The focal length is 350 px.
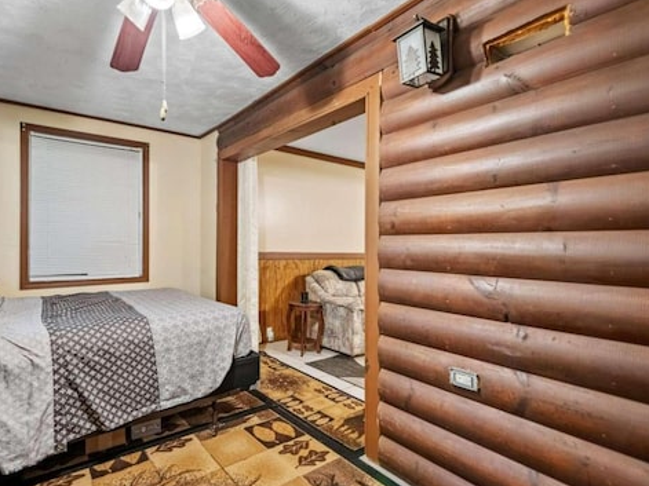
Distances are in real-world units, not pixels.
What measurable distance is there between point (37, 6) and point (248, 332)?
2307mm

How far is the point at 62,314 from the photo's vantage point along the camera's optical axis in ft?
7.03

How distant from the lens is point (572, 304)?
1.41m

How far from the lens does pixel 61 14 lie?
68.7 inches

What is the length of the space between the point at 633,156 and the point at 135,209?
382cm

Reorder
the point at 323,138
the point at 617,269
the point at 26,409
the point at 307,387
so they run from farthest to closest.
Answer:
the point at 323,138, the point at 307,387, the point at 26,409, the point at 617,269

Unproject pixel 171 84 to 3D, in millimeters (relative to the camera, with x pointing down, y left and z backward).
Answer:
(-1254, 1221, -2646)

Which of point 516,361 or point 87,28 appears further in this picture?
point 87,28

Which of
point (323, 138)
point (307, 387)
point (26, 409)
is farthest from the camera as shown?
point (323, 138)

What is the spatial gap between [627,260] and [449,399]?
2.98 ft

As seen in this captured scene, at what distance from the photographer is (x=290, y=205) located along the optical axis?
4.82 metres

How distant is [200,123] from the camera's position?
354cm

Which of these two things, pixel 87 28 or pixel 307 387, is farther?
pixel 307 387

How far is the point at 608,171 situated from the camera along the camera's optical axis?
4.41 ft

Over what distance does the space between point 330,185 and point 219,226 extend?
7.00ft

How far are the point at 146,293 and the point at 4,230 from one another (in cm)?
135

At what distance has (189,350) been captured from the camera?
2215 mm

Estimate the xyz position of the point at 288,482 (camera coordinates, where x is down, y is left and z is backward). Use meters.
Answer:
(1.30, 0.21, -1.91)

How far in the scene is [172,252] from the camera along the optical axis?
3.85 metres

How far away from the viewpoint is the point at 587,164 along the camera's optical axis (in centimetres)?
138

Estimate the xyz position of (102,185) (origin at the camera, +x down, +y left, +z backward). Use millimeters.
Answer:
(-597, 2291, -3350)

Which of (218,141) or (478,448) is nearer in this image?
(478,448)

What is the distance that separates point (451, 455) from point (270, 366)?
2.25 meters
